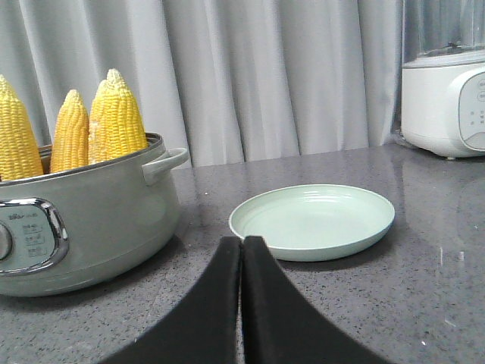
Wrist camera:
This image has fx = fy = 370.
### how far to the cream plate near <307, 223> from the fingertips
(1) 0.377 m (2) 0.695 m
(1)

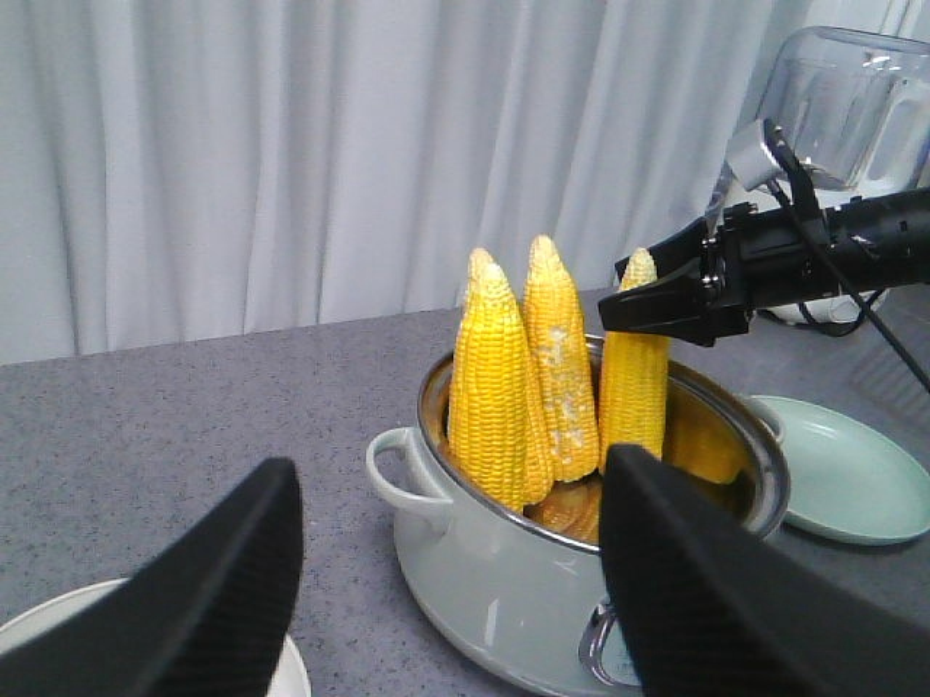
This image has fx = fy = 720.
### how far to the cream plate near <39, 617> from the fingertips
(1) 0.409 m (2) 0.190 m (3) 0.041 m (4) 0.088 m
(1)

